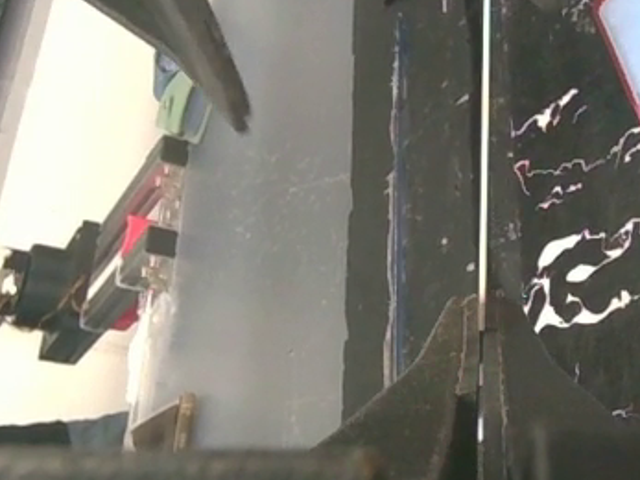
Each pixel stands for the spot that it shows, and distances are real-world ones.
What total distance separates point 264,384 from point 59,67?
7.268ft

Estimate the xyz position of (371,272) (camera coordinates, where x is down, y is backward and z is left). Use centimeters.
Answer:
(1.8, -45.1, -3.0)

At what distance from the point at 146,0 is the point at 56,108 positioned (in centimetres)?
244.9

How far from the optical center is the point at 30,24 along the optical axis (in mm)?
2582

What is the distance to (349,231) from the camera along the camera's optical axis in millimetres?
490

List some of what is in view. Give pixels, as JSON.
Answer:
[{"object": "card", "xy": [484, 132]}]

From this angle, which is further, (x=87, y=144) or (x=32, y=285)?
(x=87, y=144)

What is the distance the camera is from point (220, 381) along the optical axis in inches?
25.14

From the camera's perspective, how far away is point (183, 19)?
0.553ft

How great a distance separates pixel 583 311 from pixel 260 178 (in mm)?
416

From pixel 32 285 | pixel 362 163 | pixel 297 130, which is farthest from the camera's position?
pixel 32 285

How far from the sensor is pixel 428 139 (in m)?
0.431

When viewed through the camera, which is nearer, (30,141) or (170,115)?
(170,115)

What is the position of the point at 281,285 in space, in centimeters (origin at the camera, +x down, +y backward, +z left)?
(3.1, -57.1, 2.4)

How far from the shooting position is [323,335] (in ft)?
1.603

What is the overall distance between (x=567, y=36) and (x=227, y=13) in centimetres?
62.7

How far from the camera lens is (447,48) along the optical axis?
1.435 feet

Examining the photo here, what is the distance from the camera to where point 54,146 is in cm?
247.4
